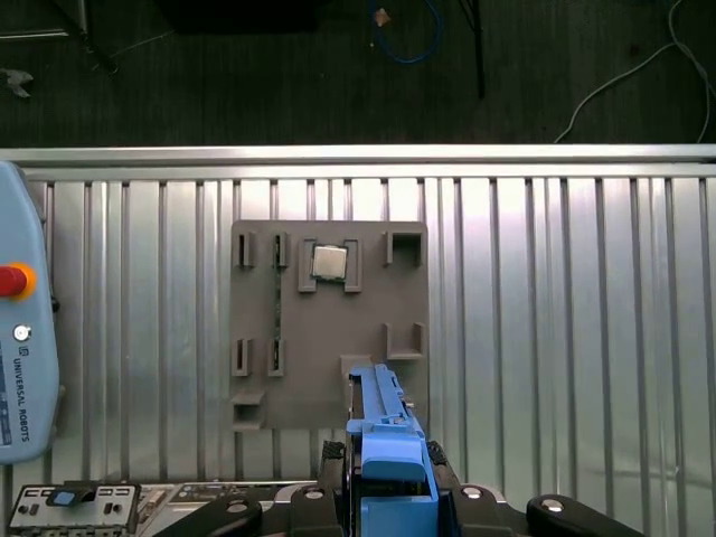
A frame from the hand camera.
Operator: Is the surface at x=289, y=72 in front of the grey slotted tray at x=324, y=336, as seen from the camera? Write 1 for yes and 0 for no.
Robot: 0
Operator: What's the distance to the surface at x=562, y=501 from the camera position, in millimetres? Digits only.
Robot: 106
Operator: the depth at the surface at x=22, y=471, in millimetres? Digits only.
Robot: 454
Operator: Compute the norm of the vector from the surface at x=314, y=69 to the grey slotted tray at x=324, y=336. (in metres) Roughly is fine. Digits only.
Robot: 1.08
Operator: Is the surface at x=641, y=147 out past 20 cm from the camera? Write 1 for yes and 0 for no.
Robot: 1
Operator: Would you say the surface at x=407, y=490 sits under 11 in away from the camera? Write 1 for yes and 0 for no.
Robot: 1
